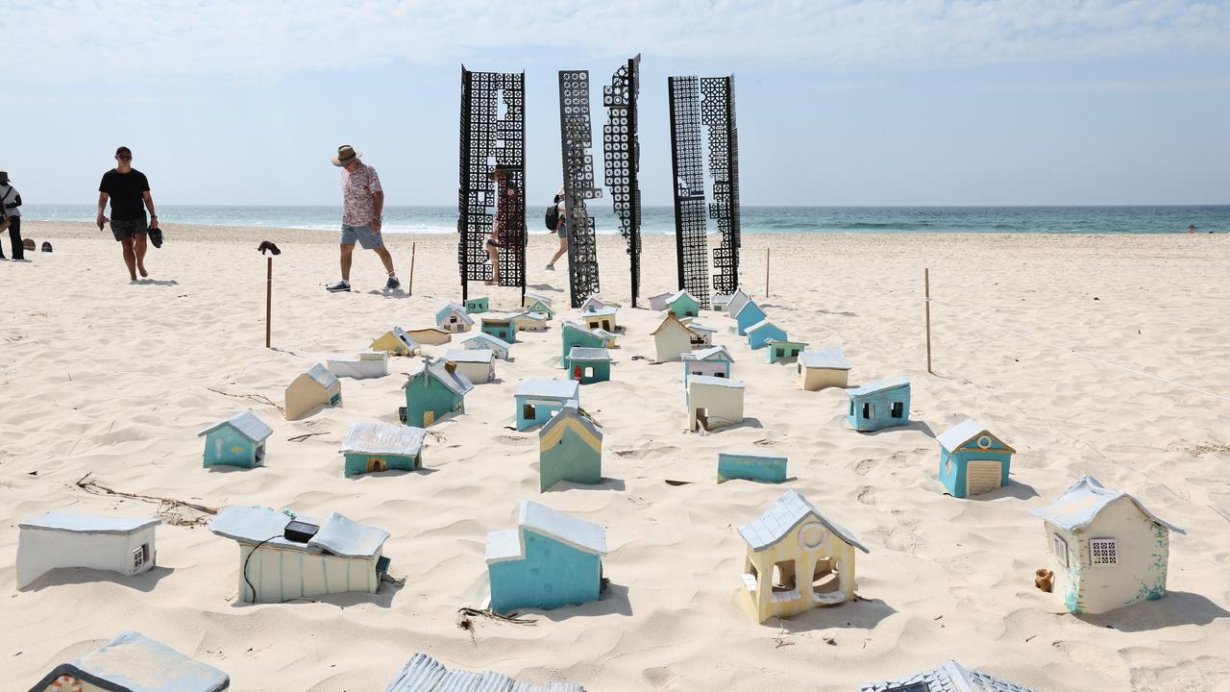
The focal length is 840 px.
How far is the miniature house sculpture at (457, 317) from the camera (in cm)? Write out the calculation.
Edge pixels: (435, 321), (474, 321)
Real size ≈ 37.1 cm
Size in the image = 474 − 435 = 39 px
Distance from the camera = focal length × real size ÷ size in the image = 840 × 37.1 ÷ 39 = 799.1 cm
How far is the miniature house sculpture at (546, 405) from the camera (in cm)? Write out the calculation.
Edge pixels: (515, 404), (579, 404)
Real size ≈ 36.1 cm
Size in the image = 579 − 515 = 64 px
Distance from the camera = focal length × real size ÷ size in the image = 840 × 36.1 ÷ 64 = 473.8 cm
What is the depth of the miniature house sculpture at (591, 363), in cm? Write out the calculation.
Edge pixels: (567, 365), (611, 365)
Real size ≈ 31.2 cm
Size in the image = 611 − 567 = 44 px
Distance from the camera = focal length × real size ÷ size in the image = 840 × 31.2 ÷ 44 = 595.6 cm
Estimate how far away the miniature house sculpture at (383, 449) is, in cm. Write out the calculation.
Edge pixels: (340, 451), (424, 442)
Real size ≈ 39.3 cm
Size in the image = √((424 − 340)² + (451 − 442)²) = 84 px
Distance from the camera = focal length × real size ÷ size in the image = 840 × 39.3 ÷ 84 = 393.0 cm
